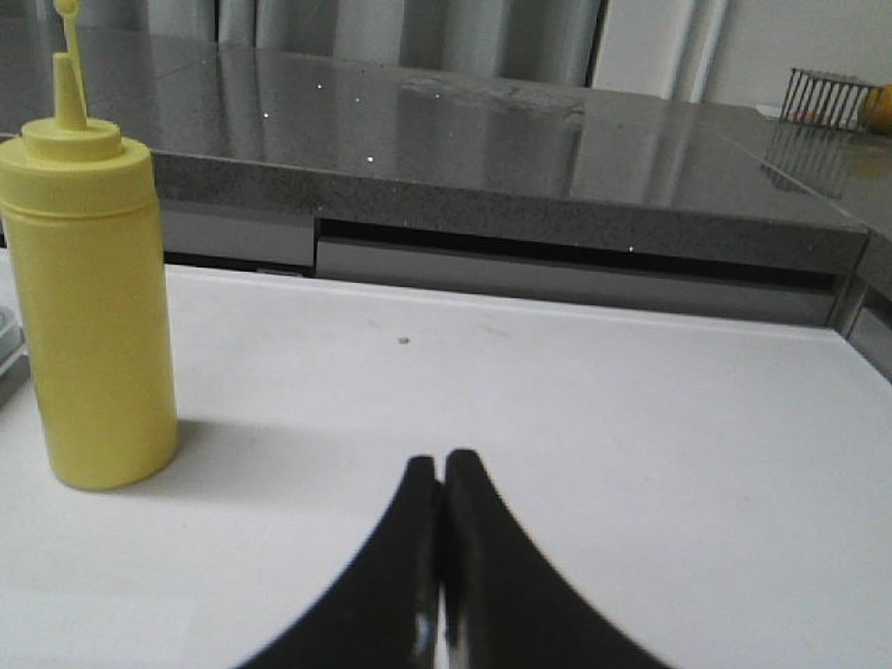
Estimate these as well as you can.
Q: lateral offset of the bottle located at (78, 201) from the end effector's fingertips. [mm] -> 150 to the left
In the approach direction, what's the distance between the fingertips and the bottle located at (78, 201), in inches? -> 7.0
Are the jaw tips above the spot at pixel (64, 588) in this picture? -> yes
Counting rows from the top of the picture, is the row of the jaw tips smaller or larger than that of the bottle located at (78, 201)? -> larger
